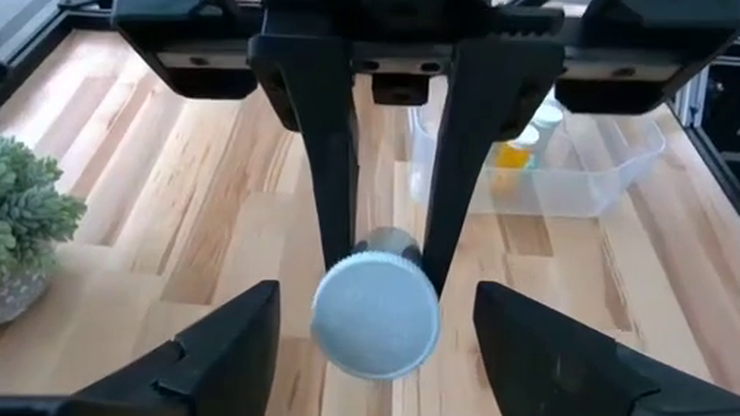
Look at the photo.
Please tell me the depth of the white cap near (375, 314) as seen from the camera. ~10.0 cm.
Is it the surface at (25, 49) or the surface at (49, 305) that's farther from the camera? The surface at (25, 49).
In this picture, how far from the camera is the surface at (227, 117)? ~48.7 cm.
